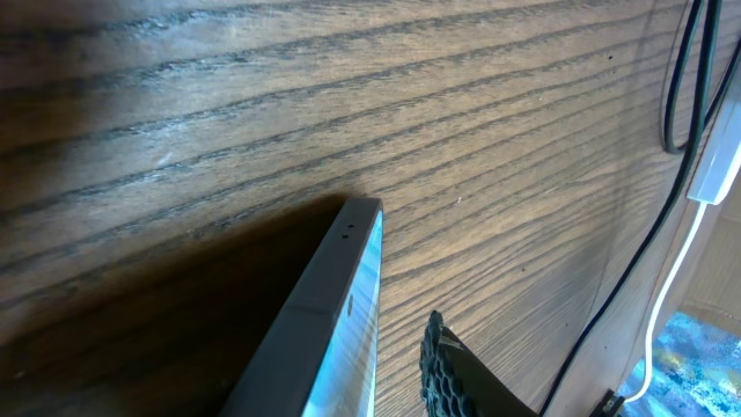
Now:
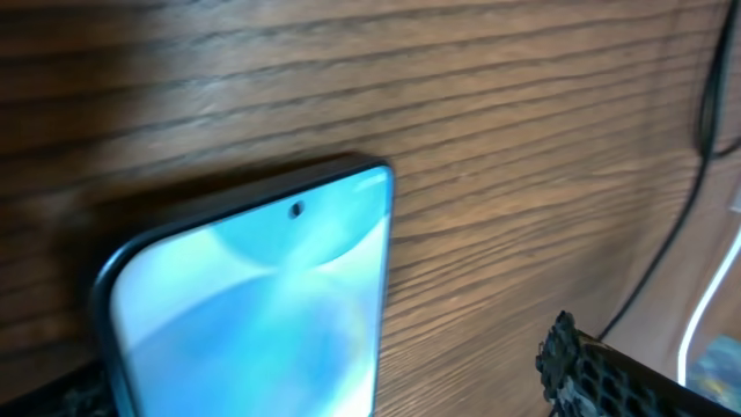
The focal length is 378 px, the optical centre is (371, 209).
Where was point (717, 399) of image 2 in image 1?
[675, 370]
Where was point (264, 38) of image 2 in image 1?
[234, 65]
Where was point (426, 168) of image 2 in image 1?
[422, 196]
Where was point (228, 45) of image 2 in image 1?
[188, 77]
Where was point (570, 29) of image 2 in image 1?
[559, 36]
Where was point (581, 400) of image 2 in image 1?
on the gripper
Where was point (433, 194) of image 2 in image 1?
[430, 222]
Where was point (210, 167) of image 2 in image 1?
[173, 229]
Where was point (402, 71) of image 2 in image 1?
[395, 92]
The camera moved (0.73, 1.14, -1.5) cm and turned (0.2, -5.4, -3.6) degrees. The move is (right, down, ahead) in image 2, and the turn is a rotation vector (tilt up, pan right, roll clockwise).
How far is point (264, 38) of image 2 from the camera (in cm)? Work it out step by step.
Match in image 1: (234, 65)
Lens distortion: small
Corrected for the turn = (234, 65) rotated by (-0.2, 5.4, 3.6) degrees = (282, 64)
Parallax in y = 64 - 38 = 26 px
Pixels from centre = 64 - 209 = -145 px
Depth = (focal length * move down - pixels from centre * move ahead) / parallax = (378 * 1.14 - (-145) * (-1.5)) / 26 = (430.92 - 217.5) / 26 = 213.42 / 26 = 8.2 cm
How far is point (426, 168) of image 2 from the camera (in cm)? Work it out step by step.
Match in image 1: (422, 196)
Lens distortion: small
Corrected for the turn = (422, 196) rotated by (-0.2, 5.4, 3.6) degrees = (460, 202)
Parallax in x = 460 - 426 = 34 px
Pixels from centre = 460 - 371 = 89 px
Depth = (focal length * move right - pixels from centre * move ahead) / parallax = (378 * 0.73 - 89 * (-1.5)) / 34 = (275.94 - (-133.5)) / 34 = 409.44 / 34 = 12.0 cm
